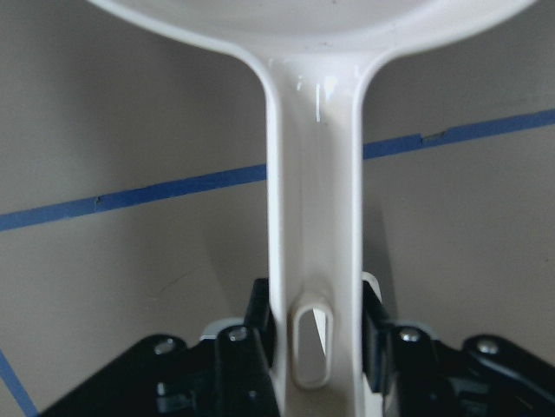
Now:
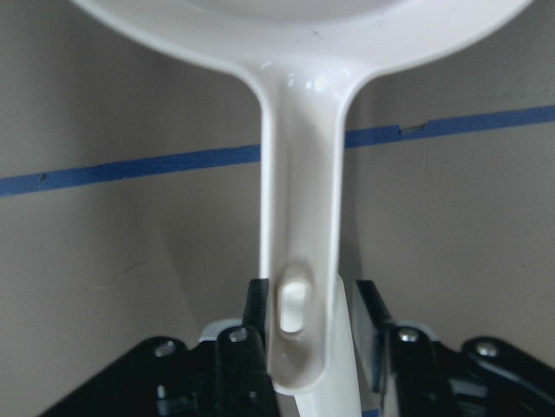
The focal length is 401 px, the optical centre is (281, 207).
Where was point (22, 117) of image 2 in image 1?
[79, 146]
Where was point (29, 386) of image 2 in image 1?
hidden
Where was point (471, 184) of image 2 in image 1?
[491, 185]
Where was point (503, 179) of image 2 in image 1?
[522, 179]
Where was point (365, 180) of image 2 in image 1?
[391, 186]
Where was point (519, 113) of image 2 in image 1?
[533, 116]
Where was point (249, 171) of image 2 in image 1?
hidden
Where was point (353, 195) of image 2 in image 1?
[380, 201]
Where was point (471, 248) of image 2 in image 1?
[495, 246]
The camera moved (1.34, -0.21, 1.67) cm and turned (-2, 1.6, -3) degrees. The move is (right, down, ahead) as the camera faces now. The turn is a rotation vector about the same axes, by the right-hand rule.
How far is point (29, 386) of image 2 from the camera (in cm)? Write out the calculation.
Match in image 1: hidden, so can't triangulate
Depth by eye ≈ 24.7 cm
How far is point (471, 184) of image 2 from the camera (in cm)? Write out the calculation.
Match in image 1: (491, 185)
Lens distortion: small
Without the rotation = (491, 185) rotated by (2, -1.6, 3) degrees = (479, 182)
Shift in x = 479 − 471 = 8 px, too small to triangulate
Depth by eye ≈ 24.1 cm
